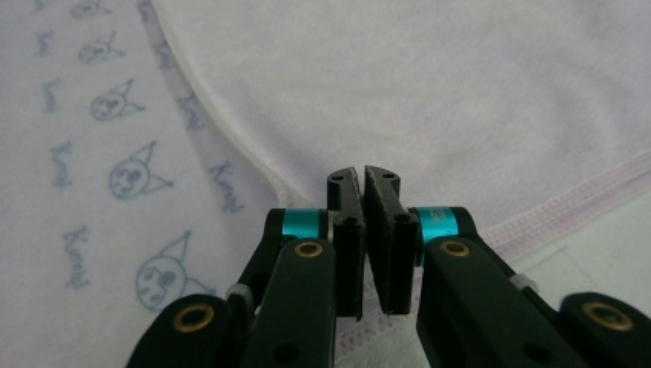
Query: What's the z-distance of the point at column 401, row 28 from the camera?
Result: 185 mm.
Query: What's the z-distance of the towel @ column 430, row 85 from the camera?
Result: 159 mm.
Query: What's the z-distance of the point at column 56, row 75 from the camera?
Result: 187 mm.
Query: What's the z-distance of the point at column 424, row 68 from the camera?
Result: 166 mm.
Query: What's the z-distance of the point at column 171, row 54 from the camera?
Result: 189 mm.
Query: What's the z-distance of the point at column 22, row 273 from the camera?
Result: 123 mm.
Query: How far does the point at column 604, row 20 lie from the point of view of this shot?
Result: 176 mm.
Query: Checking: how far is the point at column 77, row 160 from my camera right now?
Result: 151 mm.
